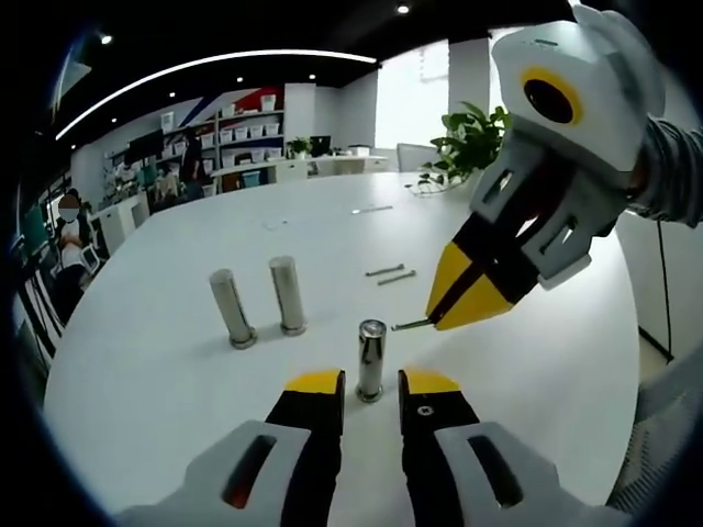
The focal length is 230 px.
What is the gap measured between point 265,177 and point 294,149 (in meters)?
1.580

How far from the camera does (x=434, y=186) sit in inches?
33.70

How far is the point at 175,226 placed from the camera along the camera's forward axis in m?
0.458

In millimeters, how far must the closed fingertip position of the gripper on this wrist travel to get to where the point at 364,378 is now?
10

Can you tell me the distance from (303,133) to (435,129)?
10.722 ft

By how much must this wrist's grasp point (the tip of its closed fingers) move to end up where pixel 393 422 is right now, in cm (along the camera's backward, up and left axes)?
(-0.5, -3.6, -1.3)

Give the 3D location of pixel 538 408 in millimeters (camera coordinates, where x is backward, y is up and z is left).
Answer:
(-112, -103, -126)

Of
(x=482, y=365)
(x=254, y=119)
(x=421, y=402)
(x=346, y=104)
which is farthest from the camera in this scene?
(x=346, y=104)

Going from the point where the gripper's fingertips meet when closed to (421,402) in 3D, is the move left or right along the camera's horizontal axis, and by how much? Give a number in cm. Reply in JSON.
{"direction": "right", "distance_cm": 1.7}

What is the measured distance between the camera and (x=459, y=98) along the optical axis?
7.003 feet

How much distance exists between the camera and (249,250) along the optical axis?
1.065 feet

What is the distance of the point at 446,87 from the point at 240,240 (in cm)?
350.7

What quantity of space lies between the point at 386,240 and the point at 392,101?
426.6 centimetres

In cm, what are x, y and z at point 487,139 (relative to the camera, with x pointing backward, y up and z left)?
(-59.0, 41.4, -38.5)

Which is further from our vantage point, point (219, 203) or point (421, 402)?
point (219, 203)

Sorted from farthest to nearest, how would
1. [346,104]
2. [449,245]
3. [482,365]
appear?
[346,104] > [482,365] > [449,245]

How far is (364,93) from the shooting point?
156.58 inches

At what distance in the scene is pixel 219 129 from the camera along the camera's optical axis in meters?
3.599

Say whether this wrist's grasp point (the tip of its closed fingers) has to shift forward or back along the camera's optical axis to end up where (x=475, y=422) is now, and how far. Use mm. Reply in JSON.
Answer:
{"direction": "back", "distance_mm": 56}

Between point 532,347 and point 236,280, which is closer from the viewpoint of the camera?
point 532,347

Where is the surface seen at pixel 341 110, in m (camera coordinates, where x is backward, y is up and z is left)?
(-4.839, 3.988, 0.648)

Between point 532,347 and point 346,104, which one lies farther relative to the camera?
point 346,104

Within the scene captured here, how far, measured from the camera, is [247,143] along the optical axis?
400.8 centimetres

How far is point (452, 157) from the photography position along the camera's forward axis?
2.259ft

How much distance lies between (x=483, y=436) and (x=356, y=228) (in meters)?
0.377

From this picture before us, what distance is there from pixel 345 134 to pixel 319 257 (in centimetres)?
569.2

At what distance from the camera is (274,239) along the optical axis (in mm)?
360
